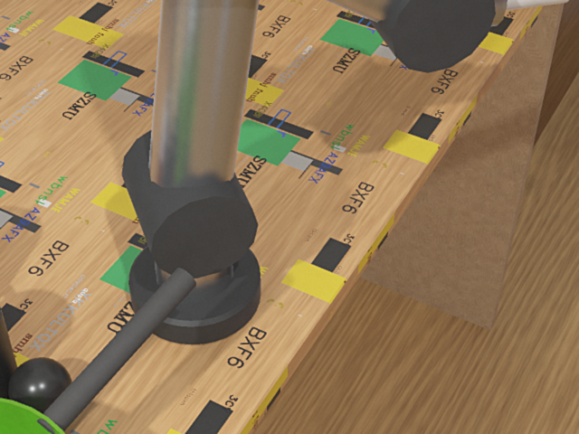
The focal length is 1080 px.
[request] Which one is more distant from the lens: the ball at x=38, y=382 or the spot at pixel x=151, y=71? Answer in JSON.
[reply] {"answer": "spot at pixel x=151, y=71"}
[request] Distance, the ball at x=38, y=382 to the spot at pixel x=253, y=192 in meters? Answer in JSON.
[reply] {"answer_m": 0.35}
[request] Please tell me the depth of the spot at pixel x=253, y=192 as seen from the camera. Answer in meters. Answer in JSON.
[reply] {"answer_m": 1.19}
[request] I need to know if the spot at pixel x=90, y=161 is closer than 2.8 m to the camera. Answer in JSON.
[reply] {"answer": true}
